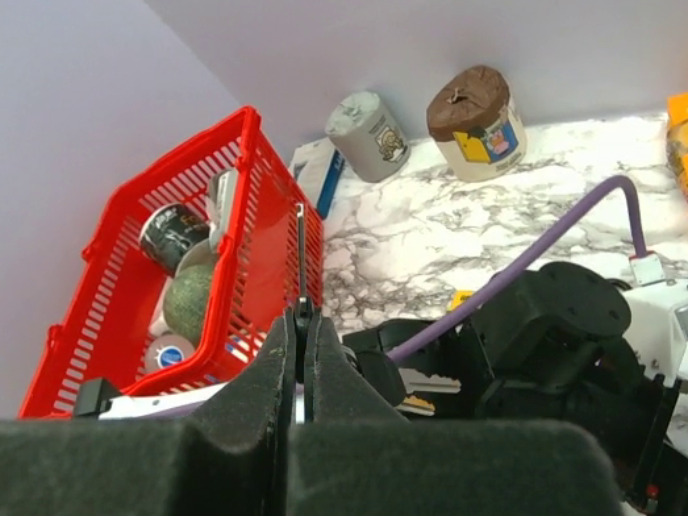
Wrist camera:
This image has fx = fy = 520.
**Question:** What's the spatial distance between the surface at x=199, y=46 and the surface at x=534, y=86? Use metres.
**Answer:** About 0.596 m

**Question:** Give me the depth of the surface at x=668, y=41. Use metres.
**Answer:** About 0.586 m

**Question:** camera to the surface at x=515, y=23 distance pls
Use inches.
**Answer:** About 25.4 in

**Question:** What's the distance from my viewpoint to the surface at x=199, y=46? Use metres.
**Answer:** About 0.941 m

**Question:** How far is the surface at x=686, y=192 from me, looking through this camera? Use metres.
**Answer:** About 0.546 m

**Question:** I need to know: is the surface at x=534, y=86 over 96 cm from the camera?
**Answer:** No

